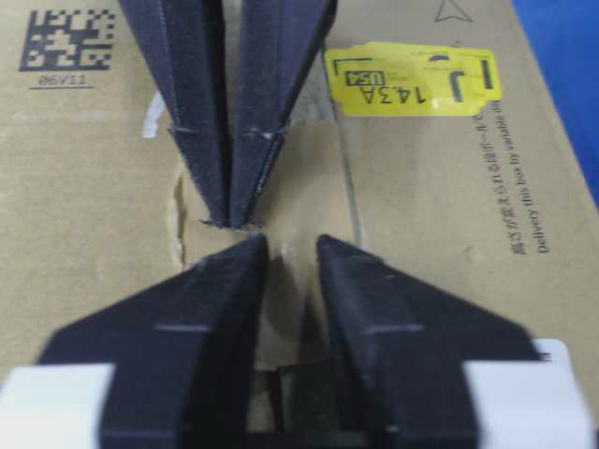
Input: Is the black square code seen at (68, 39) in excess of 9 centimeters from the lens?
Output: yes
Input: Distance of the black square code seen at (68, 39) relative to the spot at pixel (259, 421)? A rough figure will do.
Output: 14 centimeters
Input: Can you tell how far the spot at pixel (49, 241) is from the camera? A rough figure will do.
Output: 17 centimeters
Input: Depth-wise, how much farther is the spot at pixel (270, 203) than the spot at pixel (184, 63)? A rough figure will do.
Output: 4 centimeters
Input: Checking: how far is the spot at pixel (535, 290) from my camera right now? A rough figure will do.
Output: 17 centimeters
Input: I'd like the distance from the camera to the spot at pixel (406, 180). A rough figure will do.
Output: 19 centimeters
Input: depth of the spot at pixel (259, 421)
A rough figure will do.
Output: 17 centimeters
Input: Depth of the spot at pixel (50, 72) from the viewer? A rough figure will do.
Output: 20 centimeters
